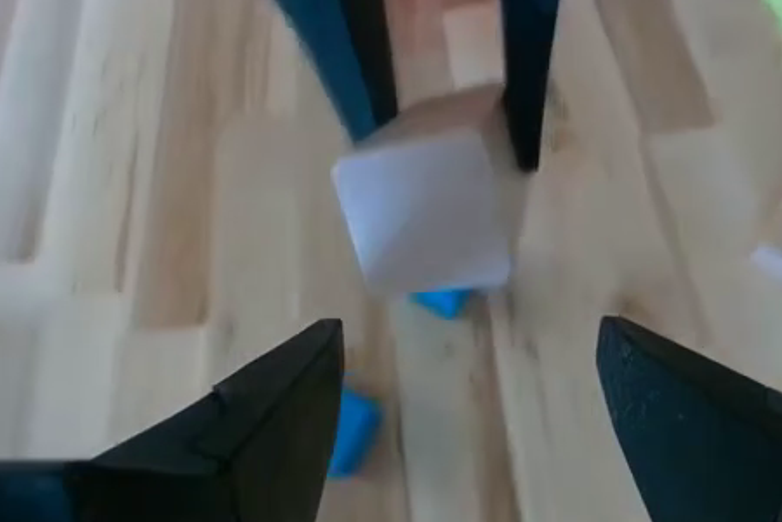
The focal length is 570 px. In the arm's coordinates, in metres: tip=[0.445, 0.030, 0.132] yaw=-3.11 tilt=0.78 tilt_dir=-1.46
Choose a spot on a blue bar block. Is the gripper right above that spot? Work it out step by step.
Blue bar block: at (360, 411)
Spot straight below the gripper: (480, 435)
Gap right in the picture: about -0.046 m
Gap up in the picture: about 0.006 m
Picture right, in the arm's axes = (cos(yaw), sin(yaw)) = (cos(-3.11), sin(-3.11)) = (-1.000, -0.032)
Picture up, in the arm's axes = (-sin(yaw), cos(yaw)) = (0.032, -1.000)
Move = gap right * picture right + gap up * picture up = -0.046 * (-1.000, -0.032) + 0.006 * (0.032, -1.000) = (0.046, -0.005) m
New position = tip + move = (0.445, 0.030) + (0.046, -0.005) = (0.491, 0.025) m
Distance to move = sqrt(0.046^2 + (-0.005)^2) = 0.046 m
Lined up (within 0.02 m)? 0.046 >= 0.02, so no
